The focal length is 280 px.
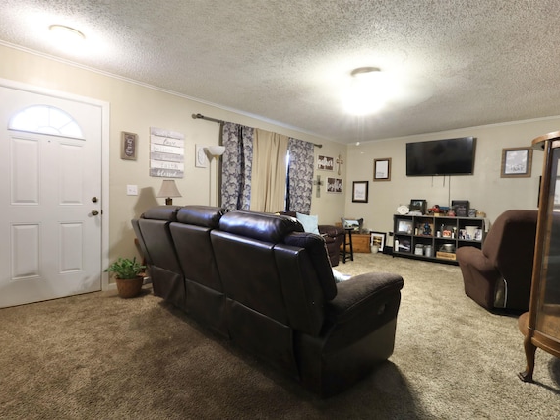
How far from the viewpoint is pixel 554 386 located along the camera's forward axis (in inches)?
64.3

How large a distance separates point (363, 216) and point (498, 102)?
3149 mm

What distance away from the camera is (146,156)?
338 centimetres

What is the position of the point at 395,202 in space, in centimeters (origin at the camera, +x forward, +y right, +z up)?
(563, 235, 16)

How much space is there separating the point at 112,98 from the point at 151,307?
231cm

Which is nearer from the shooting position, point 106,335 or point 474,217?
point 106,335

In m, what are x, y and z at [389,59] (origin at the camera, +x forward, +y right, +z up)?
(2.52, 1.00, 1.37)

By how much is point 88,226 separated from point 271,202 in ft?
8.61

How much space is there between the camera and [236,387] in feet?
5.18

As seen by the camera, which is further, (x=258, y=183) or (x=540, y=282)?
(x=258, y=183)

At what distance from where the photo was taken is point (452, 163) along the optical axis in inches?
191

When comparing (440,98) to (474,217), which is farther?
(474,217)

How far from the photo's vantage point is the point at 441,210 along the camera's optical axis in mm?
4946

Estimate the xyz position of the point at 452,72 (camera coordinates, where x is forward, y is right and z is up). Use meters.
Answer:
(2.72, 1.70, 1.36)

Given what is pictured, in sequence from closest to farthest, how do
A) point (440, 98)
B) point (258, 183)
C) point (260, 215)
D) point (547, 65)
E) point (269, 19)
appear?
point (260, 215), point (269, 19), point (547, 65), point (440, 98), point (258, 183)

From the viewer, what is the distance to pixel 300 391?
1.54 meters

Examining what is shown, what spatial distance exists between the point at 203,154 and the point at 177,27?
6.14 feet

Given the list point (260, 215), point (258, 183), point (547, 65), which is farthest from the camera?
point (258, 183)

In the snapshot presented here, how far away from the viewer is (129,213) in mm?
3280

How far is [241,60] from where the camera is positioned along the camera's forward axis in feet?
8.78

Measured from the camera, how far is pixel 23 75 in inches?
102

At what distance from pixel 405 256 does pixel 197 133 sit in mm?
4287

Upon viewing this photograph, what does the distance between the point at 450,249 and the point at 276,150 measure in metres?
3.45
